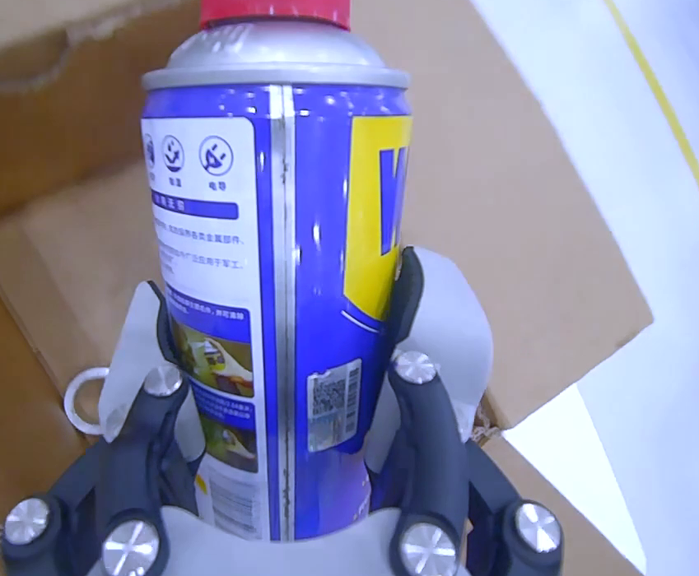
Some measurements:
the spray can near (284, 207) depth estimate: 76 millimeters
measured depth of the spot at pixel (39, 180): 257 millimeters
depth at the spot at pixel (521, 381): 233 millimeters
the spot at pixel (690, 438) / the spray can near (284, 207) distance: 1994 millimeters
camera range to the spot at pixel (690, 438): 1522 millimeters
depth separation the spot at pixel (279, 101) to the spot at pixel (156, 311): 29 millimeters
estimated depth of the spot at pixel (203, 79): 68 millimeters
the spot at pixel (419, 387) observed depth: 82 millimeters
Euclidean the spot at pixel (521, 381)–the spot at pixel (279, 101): 214 millimeters
